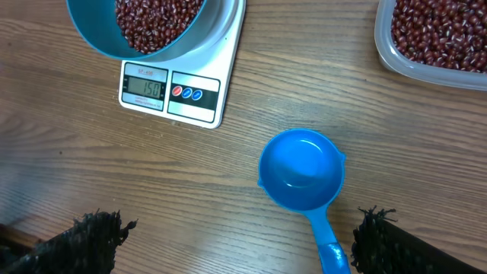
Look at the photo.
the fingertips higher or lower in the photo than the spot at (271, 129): lower
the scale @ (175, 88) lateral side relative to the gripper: left
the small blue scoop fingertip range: 201 mm
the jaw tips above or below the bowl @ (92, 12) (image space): below
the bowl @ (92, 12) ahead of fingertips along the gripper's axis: 240 mm
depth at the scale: 323 mm
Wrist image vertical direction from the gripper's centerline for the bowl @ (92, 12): up
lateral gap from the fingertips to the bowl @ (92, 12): 172 mm to the left
